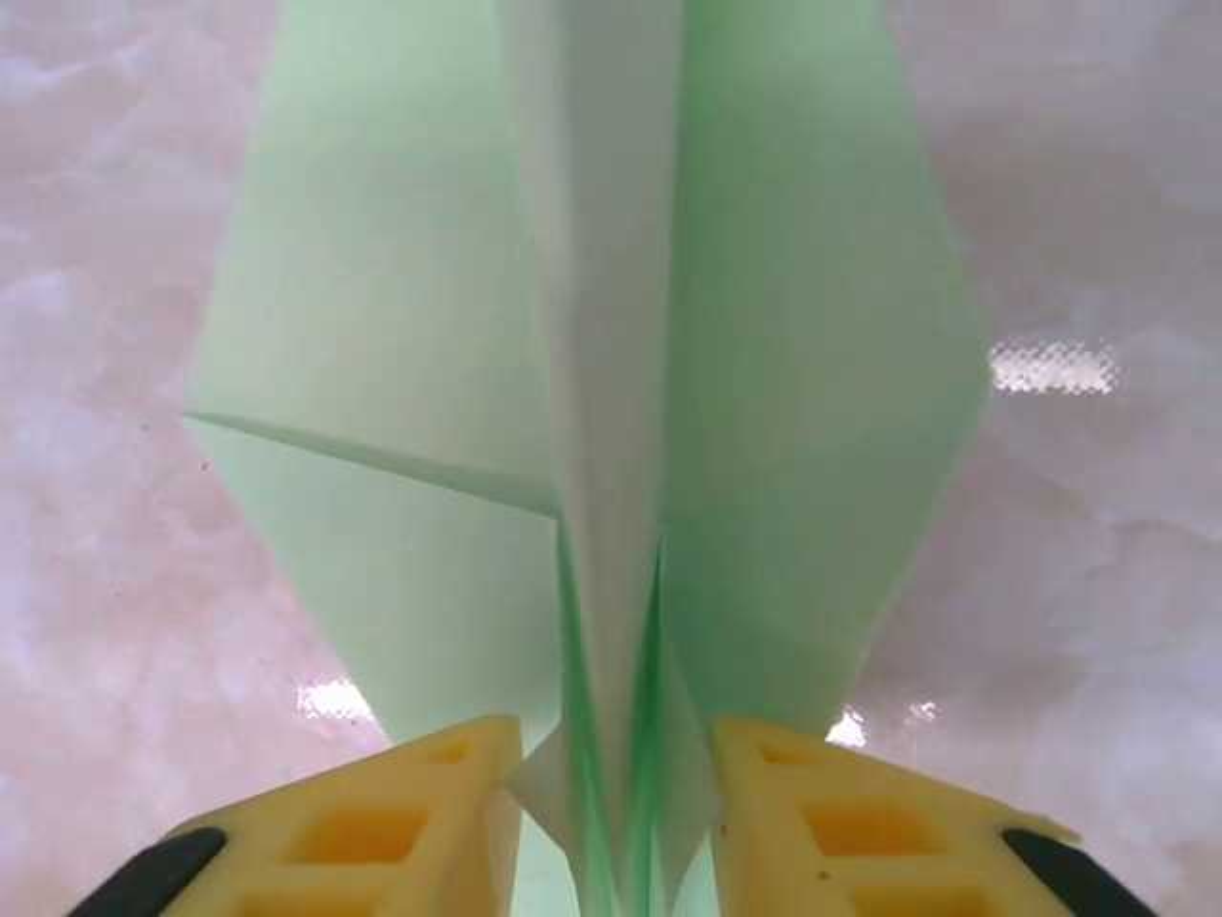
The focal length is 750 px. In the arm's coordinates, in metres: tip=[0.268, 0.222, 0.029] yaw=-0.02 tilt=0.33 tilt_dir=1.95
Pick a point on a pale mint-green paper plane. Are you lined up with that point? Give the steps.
Pale mint-green paper plane: pixel (592, 373)
Spot straight below the gripper: (633, 676)
Offset right in the picture ≈ -0.006 m
Offset up in the picture ≈ 0.046 m
Picture right, in the arm's axes = (cos(yaw), sin(yaw)) = (cos(-0.02), sin(-0.02)) = (1.000, -0.020)
Picture up, in the arm's axes = (-sin(yaw), cos(yaw)) = (0.020, 1.000)
Move = offset right × picture right + offset up × picture up = -0.006 × (1.000, -0.020) + 0.046 × (0.020, 1.000) = (-0.005, 0.046) m
Target = tip + move = (0.268, 0.222) + (-0.005, 0.046) = (0.263, 0.268) m
Distance to move = √((-0.005)² + 0.046²) = 0.046 m
Lined up (within 0.02 m)? 0.046 ≥ 0.02, so no
